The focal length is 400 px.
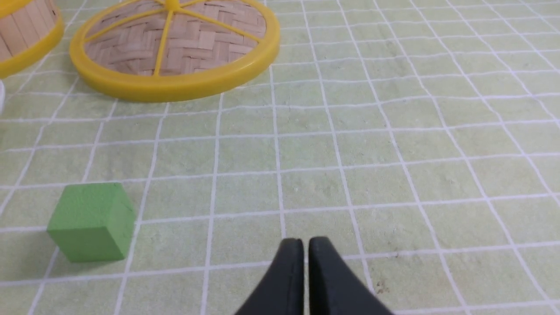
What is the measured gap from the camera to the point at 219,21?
0.426 m

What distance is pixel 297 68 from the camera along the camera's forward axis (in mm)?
411

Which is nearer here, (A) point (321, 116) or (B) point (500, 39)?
(A) point (321, 116)

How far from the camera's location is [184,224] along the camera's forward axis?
0.269m

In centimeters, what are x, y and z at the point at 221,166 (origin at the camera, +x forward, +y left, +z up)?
(30.8, 5.2, -0.1)

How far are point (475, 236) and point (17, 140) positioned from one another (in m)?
0.361

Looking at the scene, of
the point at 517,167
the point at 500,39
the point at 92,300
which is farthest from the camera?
the point at 500,39

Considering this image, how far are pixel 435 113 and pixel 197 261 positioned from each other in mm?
238

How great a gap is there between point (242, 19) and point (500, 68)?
0.276 m

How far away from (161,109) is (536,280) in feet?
1.032

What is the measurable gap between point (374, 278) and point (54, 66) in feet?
1.274

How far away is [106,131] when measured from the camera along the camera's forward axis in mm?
339

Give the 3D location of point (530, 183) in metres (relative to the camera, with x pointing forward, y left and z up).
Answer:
(0.290, -0.176, -0.014)

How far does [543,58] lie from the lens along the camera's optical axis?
41.7 centimetres

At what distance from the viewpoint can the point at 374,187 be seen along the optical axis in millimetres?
290

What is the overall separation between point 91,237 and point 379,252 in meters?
0.173

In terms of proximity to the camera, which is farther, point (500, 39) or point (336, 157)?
point (500, 39)

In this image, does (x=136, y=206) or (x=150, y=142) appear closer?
(x=136, y=206)

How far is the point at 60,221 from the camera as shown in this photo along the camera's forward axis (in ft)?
0.747

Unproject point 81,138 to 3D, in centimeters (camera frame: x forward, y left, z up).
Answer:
(33.3, 17.3, 2.2)

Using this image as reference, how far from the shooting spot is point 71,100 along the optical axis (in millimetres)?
374

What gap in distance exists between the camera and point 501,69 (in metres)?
0.403

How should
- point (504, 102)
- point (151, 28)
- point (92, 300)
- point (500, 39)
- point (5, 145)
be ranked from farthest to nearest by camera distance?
1. point (500, 39)
2. point (151, 28)
3. point (504, 102)
4. point (5, 145)
5. point (92, 300)
